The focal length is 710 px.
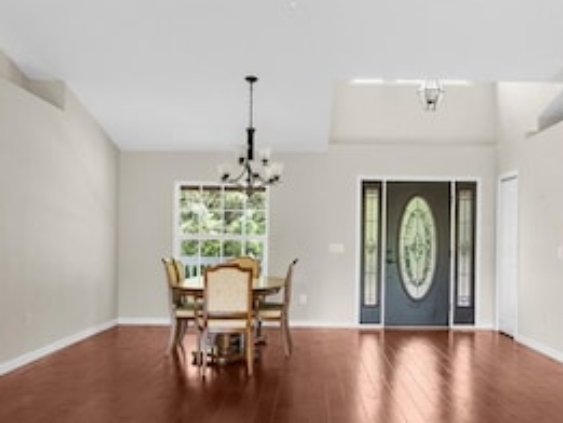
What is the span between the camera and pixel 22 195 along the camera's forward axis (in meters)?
6.52

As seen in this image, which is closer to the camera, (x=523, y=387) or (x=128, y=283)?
(x=523, y=387)

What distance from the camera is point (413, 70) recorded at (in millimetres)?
6959

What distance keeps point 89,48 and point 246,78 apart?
5.18ft

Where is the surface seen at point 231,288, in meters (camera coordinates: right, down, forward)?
(-0.42, 0.67, 6.21)

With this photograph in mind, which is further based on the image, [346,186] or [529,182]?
[346,186]

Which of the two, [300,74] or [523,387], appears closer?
[523,387]

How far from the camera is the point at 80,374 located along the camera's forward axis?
607cm

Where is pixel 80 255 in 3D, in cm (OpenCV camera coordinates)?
(-224, 50, 812)

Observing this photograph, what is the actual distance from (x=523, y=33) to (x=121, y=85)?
4.05 meters

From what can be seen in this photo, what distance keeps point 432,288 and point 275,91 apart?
3.60 metres

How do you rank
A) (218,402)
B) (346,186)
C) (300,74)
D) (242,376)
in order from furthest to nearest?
(346,186) → (300,74) → (242,376) → (218,402)

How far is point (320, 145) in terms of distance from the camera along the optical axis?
9.47m

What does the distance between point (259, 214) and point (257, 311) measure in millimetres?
3263

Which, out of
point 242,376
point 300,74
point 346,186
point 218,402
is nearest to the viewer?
point 218,402

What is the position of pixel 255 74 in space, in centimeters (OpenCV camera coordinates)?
(-25, -139, 735)

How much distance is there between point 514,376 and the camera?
6.05 metres

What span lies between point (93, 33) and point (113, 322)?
438 cm

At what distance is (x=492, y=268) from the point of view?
9.40 meters

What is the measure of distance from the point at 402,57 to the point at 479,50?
709 mm

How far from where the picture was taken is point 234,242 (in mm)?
9807

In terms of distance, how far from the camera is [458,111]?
9.56 m

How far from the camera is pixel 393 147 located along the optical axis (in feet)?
31.8
